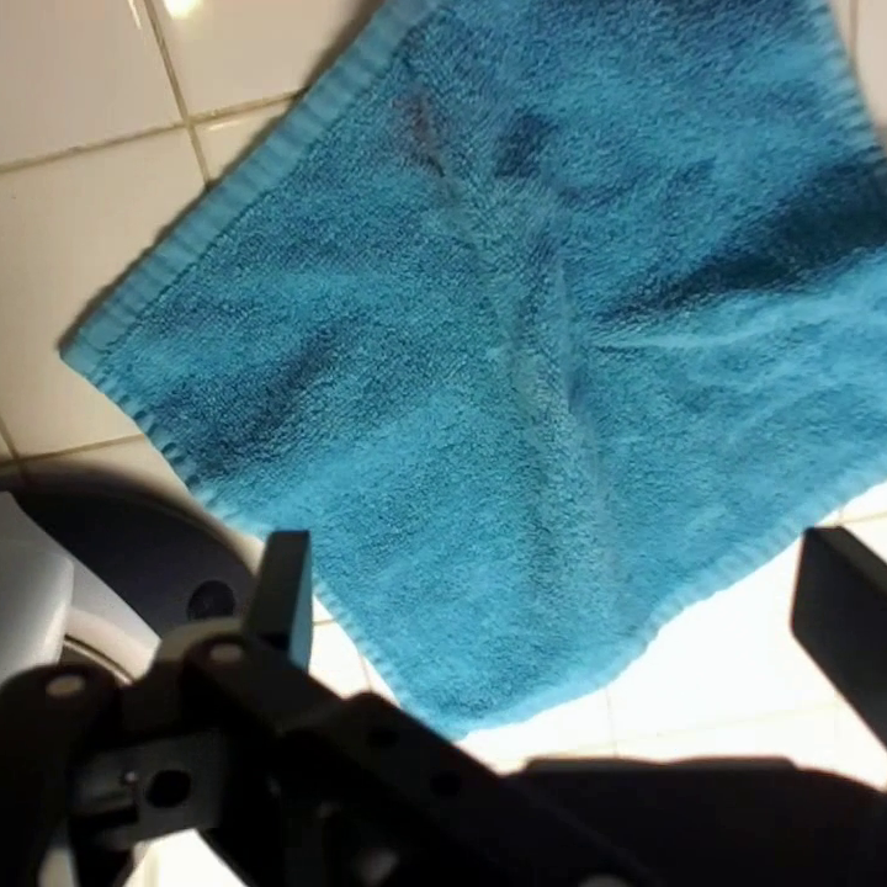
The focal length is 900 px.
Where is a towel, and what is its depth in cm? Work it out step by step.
Pixel: (558, 322)
Opposite edges: (238, 527), (854, 88)
Span in the image = sqrt((854 - 238)**2 + (527 - 88)**2) = 756 px
Real span ~ 28.2 cm
Distance from the camera = focal length * real span / span in the image = 900 * 28.2 / 756 = 33.6 cm
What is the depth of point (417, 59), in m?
0.30
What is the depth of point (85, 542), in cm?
36.2
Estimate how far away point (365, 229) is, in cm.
32.8
